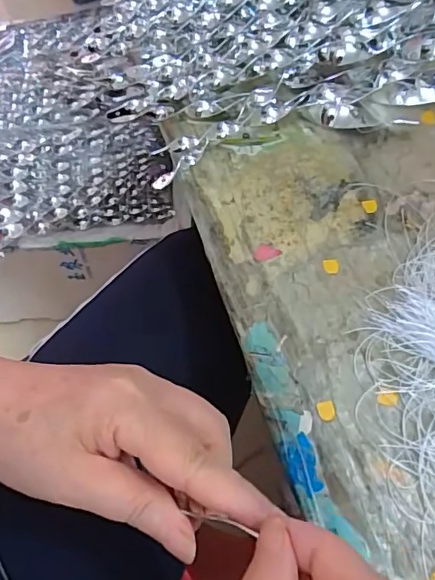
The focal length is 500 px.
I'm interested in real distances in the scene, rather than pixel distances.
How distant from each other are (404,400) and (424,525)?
65 mm

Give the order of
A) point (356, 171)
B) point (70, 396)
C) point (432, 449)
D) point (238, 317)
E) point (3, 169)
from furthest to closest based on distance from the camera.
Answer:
point (3, 169), point (356, 171), point (238, 317), point (432, 449), point (70, 396)

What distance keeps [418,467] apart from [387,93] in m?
0.289

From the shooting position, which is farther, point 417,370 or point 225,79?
point 225,79

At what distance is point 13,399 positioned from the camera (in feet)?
0.695

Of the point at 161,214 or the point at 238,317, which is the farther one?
the point at 161,214

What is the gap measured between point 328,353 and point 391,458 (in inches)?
2.68

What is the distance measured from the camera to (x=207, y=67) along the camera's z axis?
39.5cm

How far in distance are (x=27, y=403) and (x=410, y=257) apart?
266 millimetres

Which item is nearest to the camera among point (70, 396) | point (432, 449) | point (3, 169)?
point (70, 396)

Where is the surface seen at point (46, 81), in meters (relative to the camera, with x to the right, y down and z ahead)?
(-0.294, -0.360, 0.815)

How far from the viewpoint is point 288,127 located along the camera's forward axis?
412 millimetres

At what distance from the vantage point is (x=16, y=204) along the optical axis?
75.5 centimetres

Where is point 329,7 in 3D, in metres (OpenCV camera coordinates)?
(0.101, -0.256, 0.420)

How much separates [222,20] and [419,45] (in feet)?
0.561

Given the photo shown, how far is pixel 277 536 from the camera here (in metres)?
0.187

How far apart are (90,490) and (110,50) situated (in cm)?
36.6

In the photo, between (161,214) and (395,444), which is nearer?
(395,444)

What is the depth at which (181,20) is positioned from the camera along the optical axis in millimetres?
421

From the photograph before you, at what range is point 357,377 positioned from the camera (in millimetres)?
315

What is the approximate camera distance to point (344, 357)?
1.055ft

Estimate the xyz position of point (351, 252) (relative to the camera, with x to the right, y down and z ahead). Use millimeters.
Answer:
(97, -29, 357)

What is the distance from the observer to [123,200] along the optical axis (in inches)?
30.96
